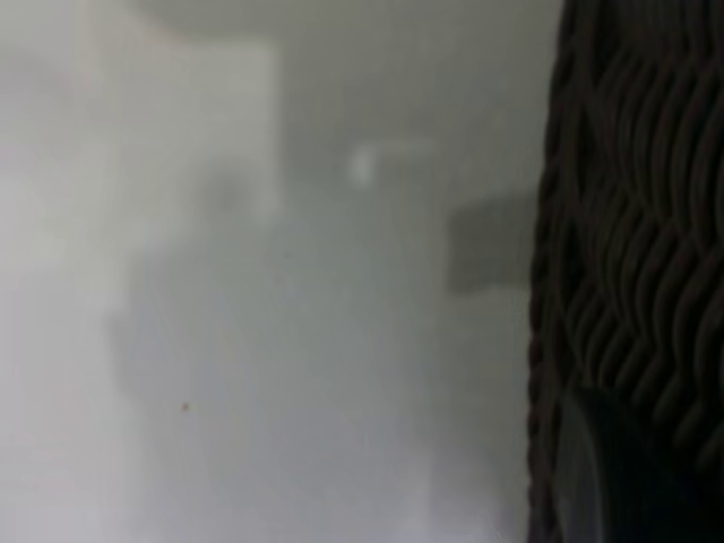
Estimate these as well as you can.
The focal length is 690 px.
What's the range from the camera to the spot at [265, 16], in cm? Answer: About 15.4 cm.
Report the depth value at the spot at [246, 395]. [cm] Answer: About 18.2 cm.
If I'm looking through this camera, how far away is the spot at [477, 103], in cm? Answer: About 16.6 cm.
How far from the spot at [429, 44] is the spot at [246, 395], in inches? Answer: About 3.9 in.
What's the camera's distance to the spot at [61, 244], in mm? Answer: About 164 mm.
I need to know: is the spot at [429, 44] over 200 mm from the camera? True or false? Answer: False.
